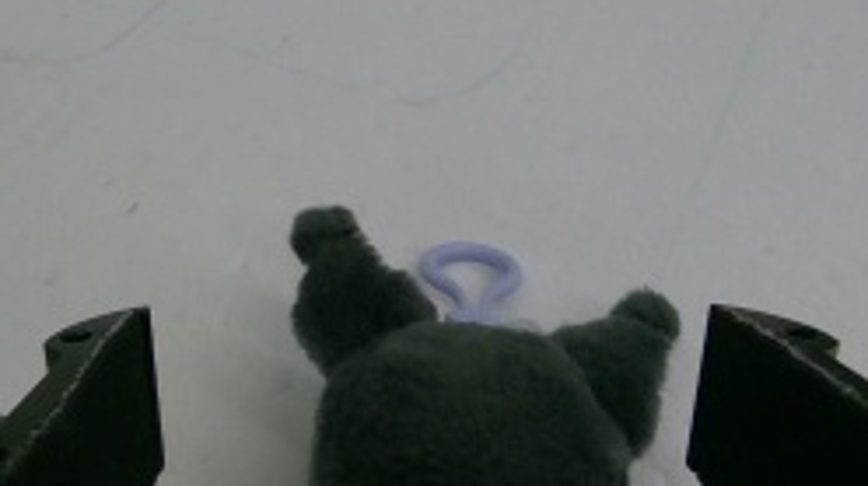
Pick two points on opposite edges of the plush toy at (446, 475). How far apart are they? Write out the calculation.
True size ~ 5.8 cm
Edge pixels: (313, 475), (624, 475)
Size in pixels = 624 - 313 = 311 px
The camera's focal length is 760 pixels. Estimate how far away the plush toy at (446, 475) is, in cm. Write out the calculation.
Distance = focal length * true size / size in pixels = 760 * 5.8 / 311 = 14.2 cm
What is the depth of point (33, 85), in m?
0.266
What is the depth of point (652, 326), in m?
0.173
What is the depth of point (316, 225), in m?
0.173
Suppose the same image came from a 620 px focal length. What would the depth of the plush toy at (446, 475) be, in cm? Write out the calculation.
Distance = focal length * true size / size in pixels = 620 * 5.8 / 311 = 11.6 cm
